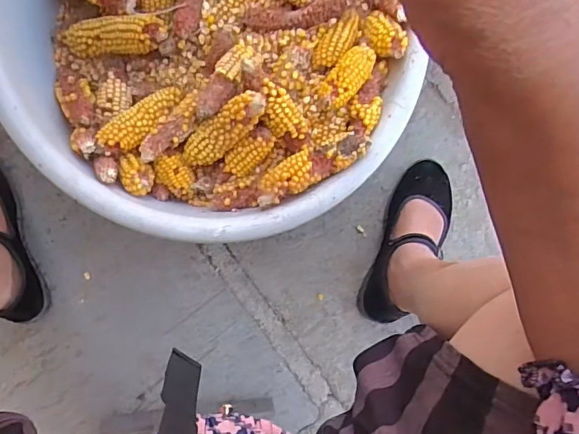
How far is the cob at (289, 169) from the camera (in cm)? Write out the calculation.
Edge pixels: (259, 189), (311, 154)
Physical size: about 6.9 cm
Size in pixels = sqrt((311 - 259)^2 + (189 - 154)^2) = 63 px
Focal length: about 460 px
Distance from the camera = focal length * physical size / size in pixels = 460 * 6.9 / 63 = 50.4 cm
